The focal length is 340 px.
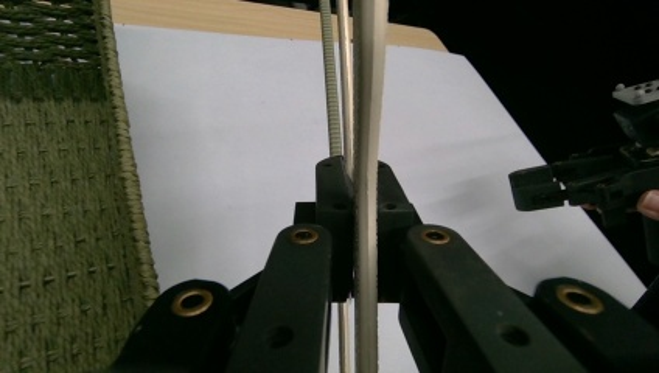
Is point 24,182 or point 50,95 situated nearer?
point 24,182

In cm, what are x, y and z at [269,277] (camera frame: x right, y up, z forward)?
(-1.2, -1.7, 6.5)

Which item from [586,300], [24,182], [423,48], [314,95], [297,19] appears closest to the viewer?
[586,300]

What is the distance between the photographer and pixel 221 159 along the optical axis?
317 millimetres

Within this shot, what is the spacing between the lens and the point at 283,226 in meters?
0.309

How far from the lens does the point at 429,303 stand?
0.065 m

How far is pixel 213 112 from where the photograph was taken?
34.0 centimetres

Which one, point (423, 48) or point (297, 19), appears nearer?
point (297, 19)

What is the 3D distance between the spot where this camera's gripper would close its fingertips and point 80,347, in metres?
0.210

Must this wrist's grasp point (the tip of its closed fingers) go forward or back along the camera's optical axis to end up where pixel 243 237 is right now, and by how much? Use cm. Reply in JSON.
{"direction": "forward", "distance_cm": 17.9}

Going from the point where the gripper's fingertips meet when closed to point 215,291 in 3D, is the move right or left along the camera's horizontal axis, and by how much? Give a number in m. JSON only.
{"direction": "left", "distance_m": 0.026}

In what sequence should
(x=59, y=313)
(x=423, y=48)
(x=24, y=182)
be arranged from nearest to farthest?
(x=59, y=313), (x=24, y=182), (x=423, y=48)

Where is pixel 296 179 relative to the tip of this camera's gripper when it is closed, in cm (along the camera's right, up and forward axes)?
(-3.9, 0.3, 23.4)

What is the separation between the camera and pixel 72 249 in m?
0.227

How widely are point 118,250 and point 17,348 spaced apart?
7.2 centimetres

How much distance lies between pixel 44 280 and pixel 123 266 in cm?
4.3

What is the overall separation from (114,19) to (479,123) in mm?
525

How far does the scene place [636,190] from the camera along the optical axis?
26.7cm

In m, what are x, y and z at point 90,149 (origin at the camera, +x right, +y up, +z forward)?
(-0.190, 0.029, 0.266)

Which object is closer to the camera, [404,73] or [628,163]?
[628,163]

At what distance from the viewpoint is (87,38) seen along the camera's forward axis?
278 millimetres

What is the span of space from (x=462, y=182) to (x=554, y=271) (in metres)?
0.169

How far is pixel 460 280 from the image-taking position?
64mm

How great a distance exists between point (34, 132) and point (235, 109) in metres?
0.165

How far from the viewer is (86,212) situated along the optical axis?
0.244 m

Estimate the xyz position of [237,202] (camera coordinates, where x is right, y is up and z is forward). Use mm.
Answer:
(-82, -14, 300)

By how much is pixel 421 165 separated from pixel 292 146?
0.177 meters
